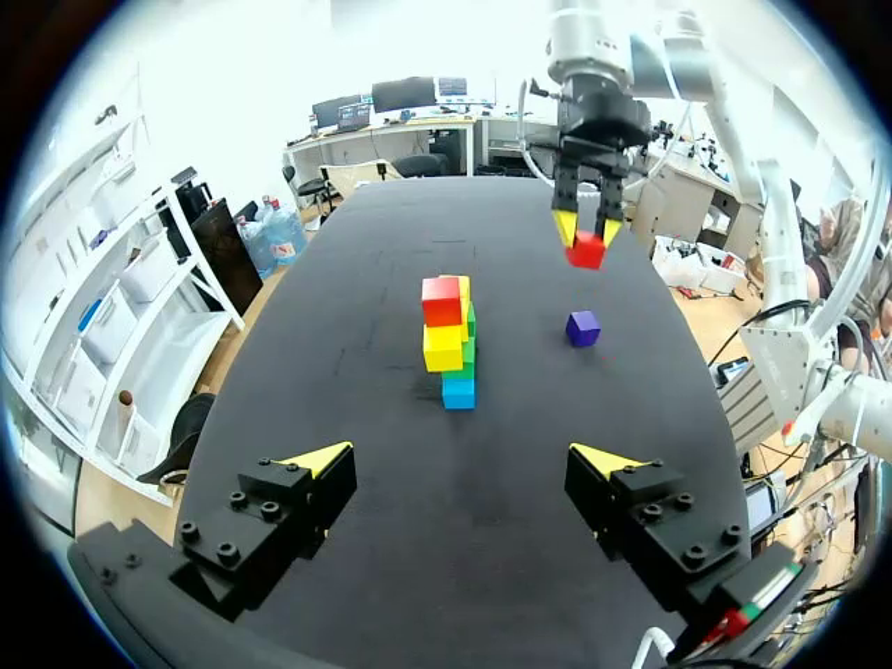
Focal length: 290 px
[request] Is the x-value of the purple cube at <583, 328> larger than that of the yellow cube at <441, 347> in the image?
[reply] Yes.
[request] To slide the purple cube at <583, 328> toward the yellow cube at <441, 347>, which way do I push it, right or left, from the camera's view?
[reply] Left.
